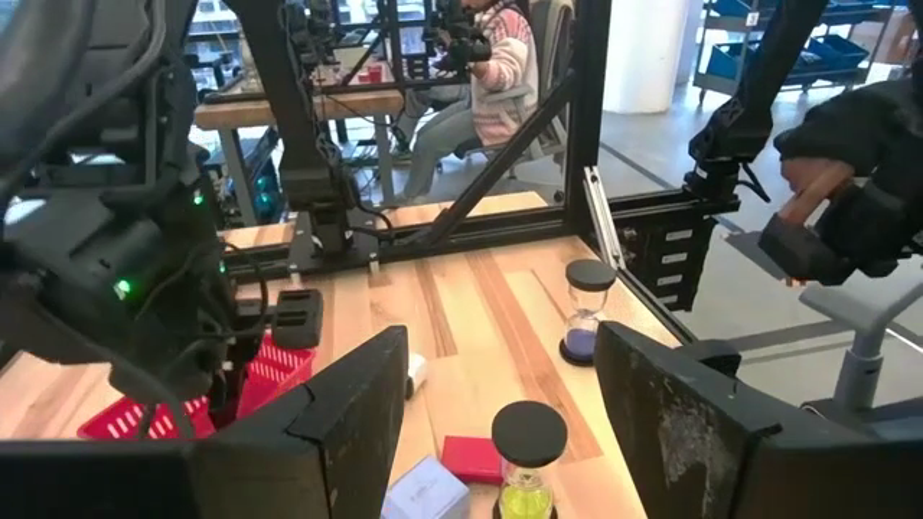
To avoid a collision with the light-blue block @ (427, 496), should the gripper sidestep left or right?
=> right
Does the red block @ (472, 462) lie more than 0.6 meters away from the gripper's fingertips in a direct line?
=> no
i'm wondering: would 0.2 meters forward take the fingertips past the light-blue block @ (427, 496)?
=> yes
